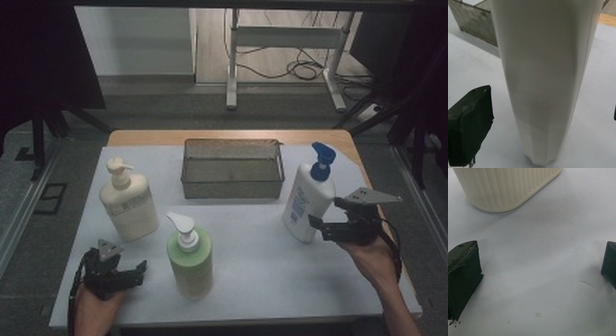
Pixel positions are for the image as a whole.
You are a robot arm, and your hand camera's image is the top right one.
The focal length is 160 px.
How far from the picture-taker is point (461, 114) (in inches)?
2.63

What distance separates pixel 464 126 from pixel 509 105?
6.67 inches

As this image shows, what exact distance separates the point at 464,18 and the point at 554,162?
306 mm

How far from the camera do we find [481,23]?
293mm

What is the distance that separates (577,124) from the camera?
0.689ft

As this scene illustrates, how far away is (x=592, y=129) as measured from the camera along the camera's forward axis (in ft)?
0.670

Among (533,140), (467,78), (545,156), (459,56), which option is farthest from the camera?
(459,56)

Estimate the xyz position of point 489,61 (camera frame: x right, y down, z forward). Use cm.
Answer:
(-8.0, -4.3, 29.8)

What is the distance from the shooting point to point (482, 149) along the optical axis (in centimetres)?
19.7

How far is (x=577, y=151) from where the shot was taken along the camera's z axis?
0.618 ft

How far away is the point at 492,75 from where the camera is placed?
274mm

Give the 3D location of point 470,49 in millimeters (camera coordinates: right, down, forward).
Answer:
(-122, -69, 322)

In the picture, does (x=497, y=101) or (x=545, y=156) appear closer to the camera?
(x=545, y=156)

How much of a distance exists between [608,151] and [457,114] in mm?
186

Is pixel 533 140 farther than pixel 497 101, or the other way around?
pixel 497 101

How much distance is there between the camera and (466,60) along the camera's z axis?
0.302m

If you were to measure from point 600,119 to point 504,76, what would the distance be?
6.53 inches
